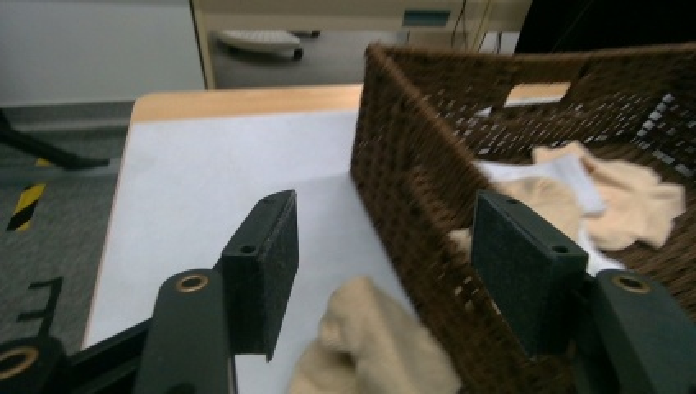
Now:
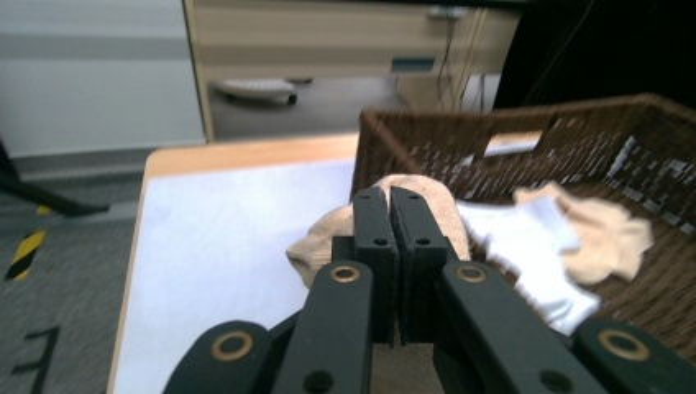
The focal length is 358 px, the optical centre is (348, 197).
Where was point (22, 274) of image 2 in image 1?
[23, 226]
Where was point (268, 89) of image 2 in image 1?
[273, 42]
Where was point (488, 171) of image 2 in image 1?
[507, 125]
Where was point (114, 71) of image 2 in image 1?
[108, 16]
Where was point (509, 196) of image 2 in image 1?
[528, 154]
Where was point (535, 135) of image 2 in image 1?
[563, 86]
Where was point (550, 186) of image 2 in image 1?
[574, 145]
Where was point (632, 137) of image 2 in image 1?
[670, 93]
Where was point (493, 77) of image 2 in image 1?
[511, 36]
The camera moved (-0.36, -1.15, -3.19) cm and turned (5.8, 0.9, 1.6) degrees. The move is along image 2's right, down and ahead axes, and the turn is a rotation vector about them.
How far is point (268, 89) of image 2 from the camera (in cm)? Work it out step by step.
Match in image 1: (273, 42)
Lens distortion: small
With the camera's turn undone = (273, 42) rotated by (-5.8, -0.9, -1.6) degrees = (266, 85)
Disparity in y = 85 − 89 = -4 px, too small to triangulate
Depth ≈ 191.2 cm
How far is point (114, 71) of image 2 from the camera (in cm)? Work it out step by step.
Match in image 1: (108, 16)
Lens distortion: small
With the camera's turn undone = (108, 16) rotated by (-5.8, -0.9, -1.6) degrees = (106, 64)
Disparity in x = 106 − 114 = -8 px, too small to triangulate
Depth ≈ 122.3 cm
